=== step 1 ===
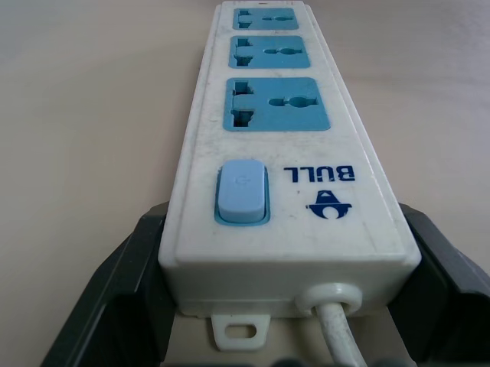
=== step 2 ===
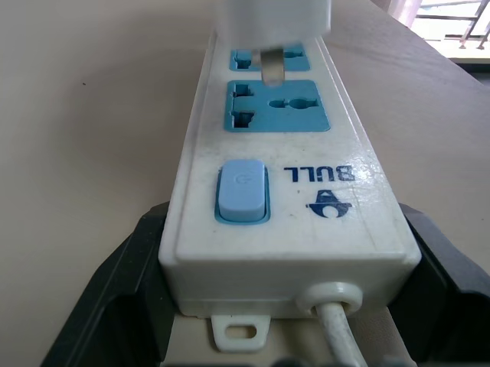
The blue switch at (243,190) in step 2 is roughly 11 millimetres across.
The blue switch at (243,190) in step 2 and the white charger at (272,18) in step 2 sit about 39 millimetres from each other.
